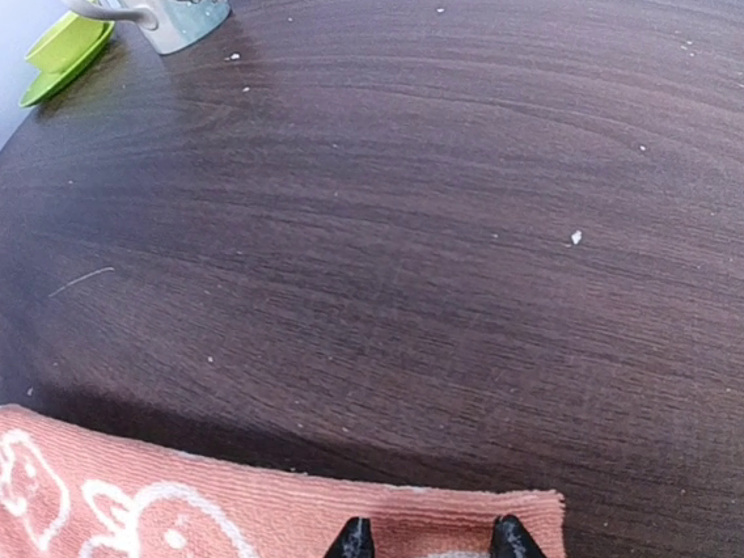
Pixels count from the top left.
Prompt: Which sideways direction, as seen in the image, moves the gripper away from the towel at x=118, y=524?
Response: Right

Prompt: Using the mug at x=173, y=16 as the baseline, is the towel at x=118, y=524 closer to the camera or farther from it?
Response: Closer

Prompt: is the mug at x=173, y=16 right of your jaws? Return a boolean.
Response: False

Prompt: As seen in this image, should the gripper go down or up to line up with the mug at x=173, y=16?
Response: Up

